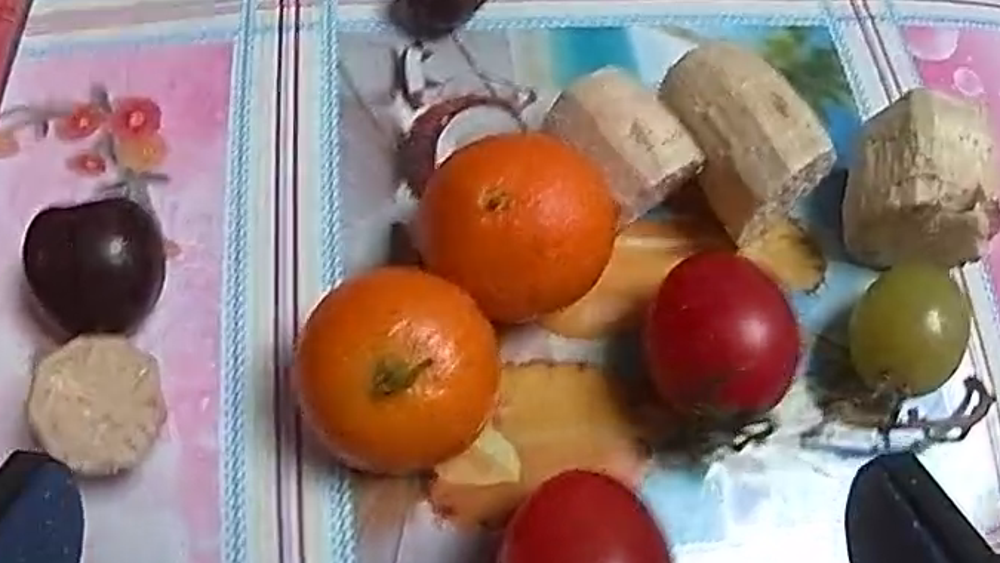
Q: A point one quarter of the way from the green grape at x=907, y=338 toward the red tomato at x=717, y=344 lies on which side of the green grape at x=907, y=338, left or right? Answer in JSON.
A: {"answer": "left"}
Q: Setting something down next to the green grape at x=907, y=338 but not between the red tomato at x=717, y=344 and the green grape at x=907, y=338, which side of the green grape at x=907, y=338 should it go, left or right? Answer in JSON.
A: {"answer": "right"}
